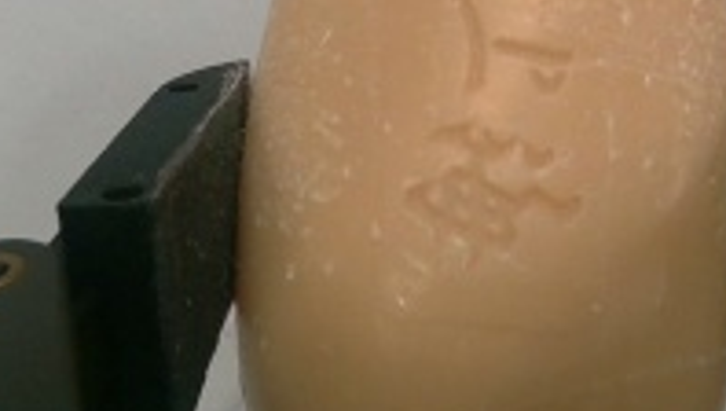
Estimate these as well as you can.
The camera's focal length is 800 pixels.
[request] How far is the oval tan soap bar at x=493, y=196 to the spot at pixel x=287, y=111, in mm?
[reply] Around 26 millimetres.
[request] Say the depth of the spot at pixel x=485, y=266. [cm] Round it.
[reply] About 8 centimetres.
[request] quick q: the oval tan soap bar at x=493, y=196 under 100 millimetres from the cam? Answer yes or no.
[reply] yes
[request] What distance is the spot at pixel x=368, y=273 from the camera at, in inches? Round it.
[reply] I'd say 3 inches.
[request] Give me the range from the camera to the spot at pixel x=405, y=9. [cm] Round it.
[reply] Roughly 8 centimetres.
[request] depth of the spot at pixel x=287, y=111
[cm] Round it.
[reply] It's roughly 9 centimetres from the lens.
